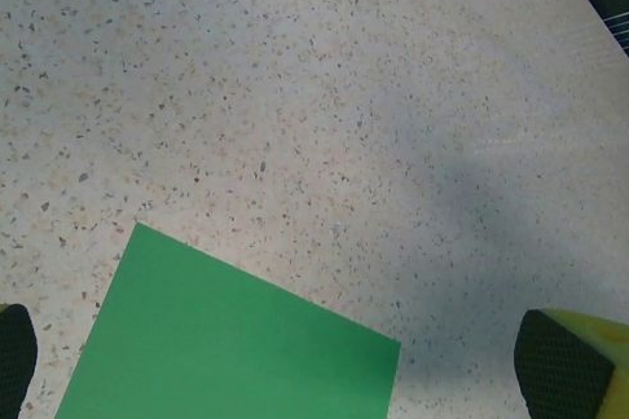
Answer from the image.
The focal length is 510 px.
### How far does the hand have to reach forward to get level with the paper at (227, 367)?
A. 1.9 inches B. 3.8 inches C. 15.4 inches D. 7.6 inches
B

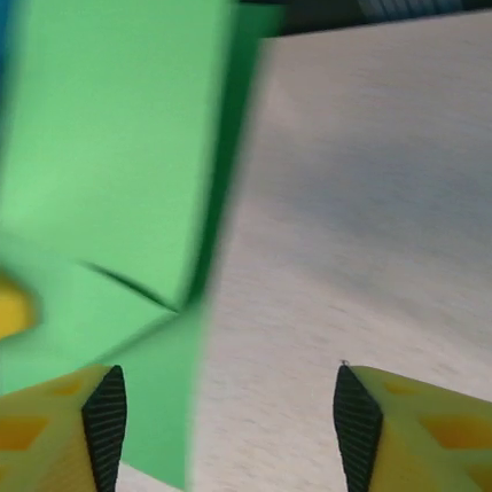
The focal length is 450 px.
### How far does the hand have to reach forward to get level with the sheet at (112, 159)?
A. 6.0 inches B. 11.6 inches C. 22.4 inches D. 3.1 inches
D

